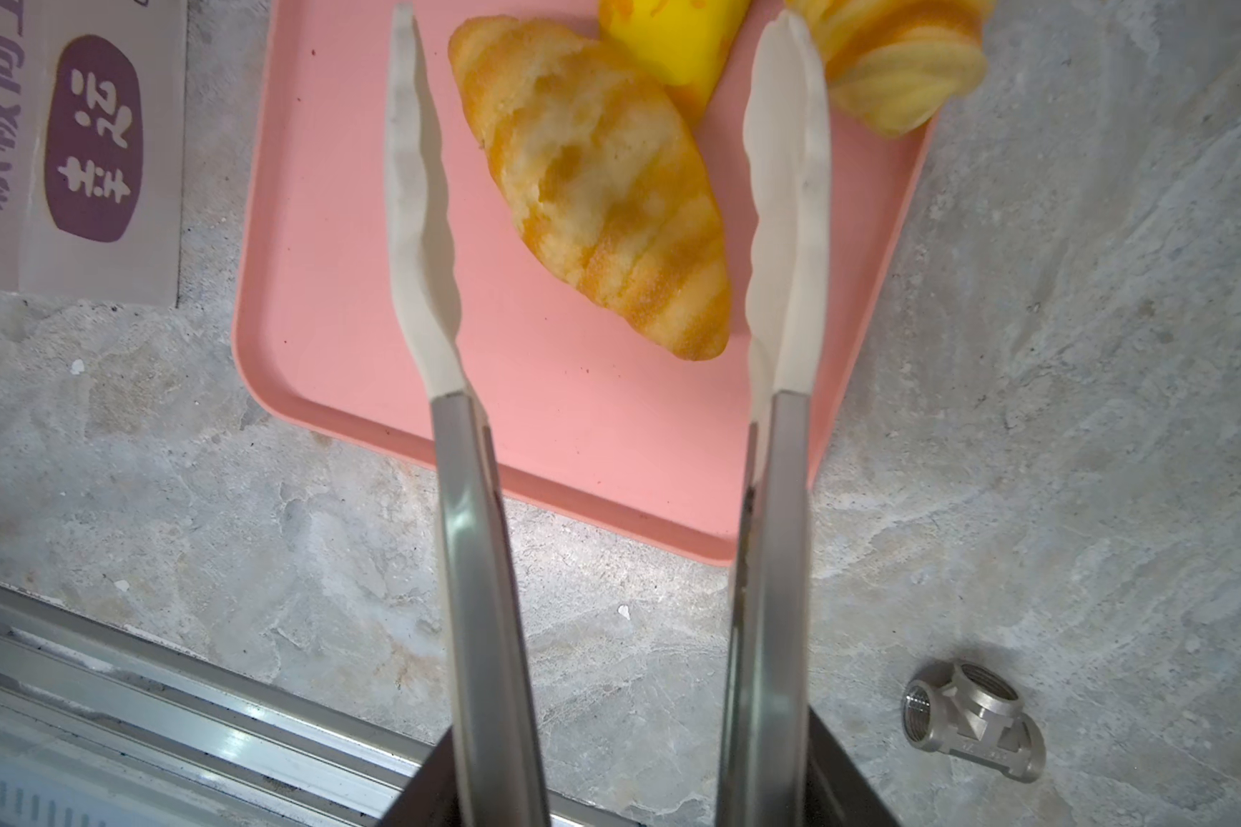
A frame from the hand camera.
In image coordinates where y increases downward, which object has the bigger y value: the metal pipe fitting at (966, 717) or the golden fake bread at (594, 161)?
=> the metal pipe fitting
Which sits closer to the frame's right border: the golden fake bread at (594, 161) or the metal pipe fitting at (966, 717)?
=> the metal pipe fitting
